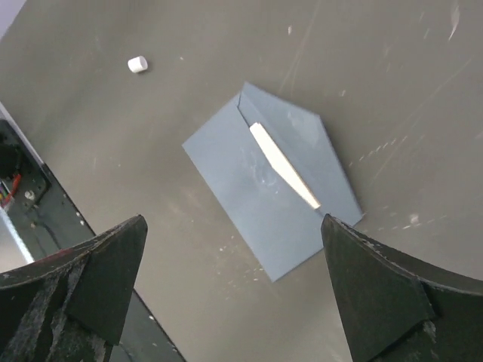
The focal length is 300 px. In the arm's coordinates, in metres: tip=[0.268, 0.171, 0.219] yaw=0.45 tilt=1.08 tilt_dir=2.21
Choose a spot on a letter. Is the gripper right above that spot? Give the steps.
Letter: pixel (279, 157)
Going straight down, the gripper lands at: (296, 230)
Gap right in the image: about -0.018 m
Gap up in the image: about 0.089 m
Image right, in the arm's axes = (cos(yaw), sin(yaw)) = (cos(0.45), sin(0.45)) = (0.900, 0.435)
Image up, in the arm's axes = (-sin(yaw), cos(yaw)) = (-0.435, 0.900)
Move = gap right * image right + gap up * image up = -0.018 * (0.900, 0.435) + 0.089 * (-0.435, 0.900) = (-0.055, 0.072) m
Target = tip + move = (0.268, 0.171) + (-0.055, 0.072) = (0.213, 0.243) m
Distance to move = sqrt((-0.055)^2 + 0.072^2) = 0.091 m
Lined up (within 0.02 m)? 0.091 >= 0.02, so no
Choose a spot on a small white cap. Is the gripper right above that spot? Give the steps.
Small white cap: pixel (136, 64)
Going straight down, the gripper lands at: (296, 230)
Gap right in the image: about -0.228 m
Gap up in the image: about 0.246 m
Image right, in the arm's axes = (cos(yaw), sin(yaw)) = (cos(0.45), sin(0.45)) = (0.900, 0.435)
Image up, in the arm's axes = (-sin(yaw), cos(yaw)) = (-0.435, 0.900)
Move = gap right * image right + gap up * image up = -0.228 * (0.900, 0.435) + 0.246 * (-0.435, 0.900) = (-0.312, 0.122) m
Target = tip + move = (0.268, 0.171) + (-0.312, 0.122) = (-0.044, 0.293) m
Distance to move = sqrt((-0.312)^2 + 0.122^2) = 0.335 m
Lined up (within 0.02 m)? 0.335 >= 0.02, so no
